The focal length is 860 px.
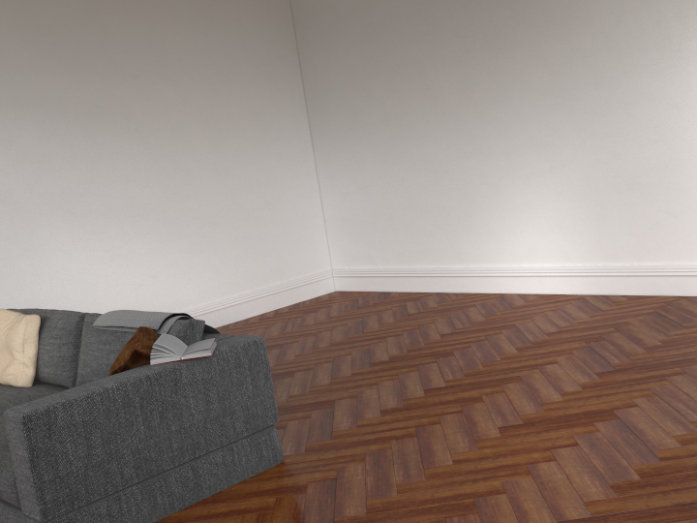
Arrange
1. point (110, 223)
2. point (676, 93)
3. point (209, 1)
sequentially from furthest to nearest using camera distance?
1. point (209, 1)
2. point (110, 223)
3. point (676, 93)

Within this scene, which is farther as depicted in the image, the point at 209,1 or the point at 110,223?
the point at 209,1

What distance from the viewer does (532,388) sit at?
4826mm

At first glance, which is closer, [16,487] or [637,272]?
[16,487]

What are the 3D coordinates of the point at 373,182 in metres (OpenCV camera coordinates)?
(0.25, -0.80, 8.65)

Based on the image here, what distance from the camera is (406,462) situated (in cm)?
402

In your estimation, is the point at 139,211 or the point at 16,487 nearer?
the point at 16,487

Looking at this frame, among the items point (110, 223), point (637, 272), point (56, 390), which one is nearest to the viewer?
point (56, 390)

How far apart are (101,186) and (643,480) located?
5450 mm

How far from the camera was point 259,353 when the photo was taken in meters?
4.18

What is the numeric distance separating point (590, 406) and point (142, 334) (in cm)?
228

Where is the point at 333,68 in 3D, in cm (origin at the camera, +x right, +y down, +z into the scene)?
(-15, -197, 872)

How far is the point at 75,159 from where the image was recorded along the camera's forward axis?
23.9 ft

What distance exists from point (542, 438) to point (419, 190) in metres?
4.46

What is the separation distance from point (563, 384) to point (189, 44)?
16.7 feet

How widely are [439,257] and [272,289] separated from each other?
5.78 ft

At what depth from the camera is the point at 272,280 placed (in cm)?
876

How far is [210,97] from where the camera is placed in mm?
8268

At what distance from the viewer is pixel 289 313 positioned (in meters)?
8.41

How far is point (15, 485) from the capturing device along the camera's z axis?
3565 mm

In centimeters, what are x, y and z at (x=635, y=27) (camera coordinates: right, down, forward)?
(215, -175, 641)

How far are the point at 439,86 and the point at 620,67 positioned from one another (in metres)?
1.77

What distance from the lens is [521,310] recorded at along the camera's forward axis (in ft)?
22.7
